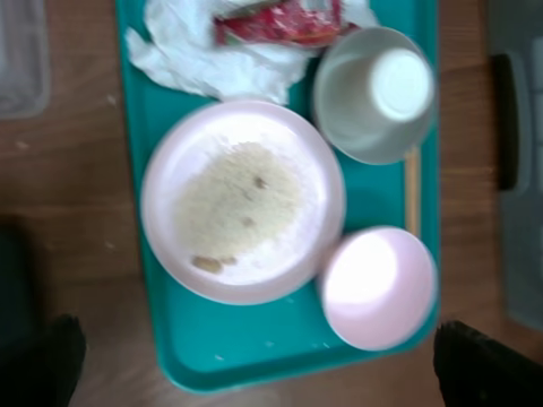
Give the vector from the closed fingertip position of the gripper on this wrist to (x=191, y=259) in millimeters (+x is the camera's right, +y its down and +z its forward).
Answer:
(-70, 18, 242)

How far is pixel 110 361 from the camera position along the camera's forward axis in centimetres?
33.3

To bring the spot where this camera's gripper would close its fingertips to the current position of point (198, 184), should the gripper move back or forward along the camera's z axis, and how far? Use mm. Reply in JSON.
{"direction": "forward", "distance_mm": 235}

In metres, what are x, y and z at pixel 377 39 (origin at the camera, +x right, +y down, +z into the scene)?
(0.092, -0.144, 0.322)

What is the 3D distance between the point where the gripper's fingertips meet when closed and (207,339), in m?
0.286

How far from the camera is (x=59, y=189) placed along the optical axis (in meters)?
0.307

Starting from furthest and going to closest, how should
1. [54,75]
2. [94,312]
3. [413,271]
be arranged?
[413,271] → [94,312] → [54,75]

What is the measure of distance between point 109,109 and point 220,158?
104 mm

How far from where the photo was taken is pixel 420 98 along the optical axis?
0.301 m

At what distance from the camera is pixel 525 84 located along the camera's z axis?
38.3 cm

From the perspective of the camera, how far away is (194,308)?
0.349m

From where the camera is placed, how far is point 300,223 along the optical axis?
0.362 metres

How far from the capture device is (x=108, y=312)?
0.328 m

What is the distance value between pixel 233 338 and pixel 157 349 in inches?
2.89

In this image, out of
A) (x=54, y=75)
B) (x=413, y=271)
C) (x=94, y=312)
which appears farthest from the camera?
(x=413, y=271)

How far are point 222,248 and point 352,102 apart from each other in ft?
0.567

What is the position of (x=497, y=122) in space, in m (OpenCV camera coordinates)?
(0.261, -0.094, 0.429)

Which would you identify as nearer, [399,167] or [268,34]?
[268,34]

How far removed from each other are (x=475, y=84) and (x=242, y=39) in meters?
0.276

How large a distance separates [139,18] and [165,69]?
2.18 inches

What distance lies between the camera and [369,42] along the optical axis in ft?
1.048

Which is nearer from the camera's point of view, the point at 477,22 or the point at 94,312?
the point at 94,312

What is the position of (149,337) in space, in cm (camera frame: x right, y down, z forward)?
(-11.4, 12.6, 34.1)

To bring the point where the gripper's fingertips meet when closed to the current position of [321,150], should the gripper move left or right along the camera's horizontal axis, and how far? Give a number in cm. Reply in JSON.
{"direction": "right", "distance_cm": 5.1}

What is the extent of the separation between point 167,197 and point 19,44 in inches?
6.53

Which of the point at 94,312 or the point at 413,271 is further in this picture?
the point at 413,271

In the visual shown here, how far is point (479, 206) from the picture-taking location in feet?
1.431
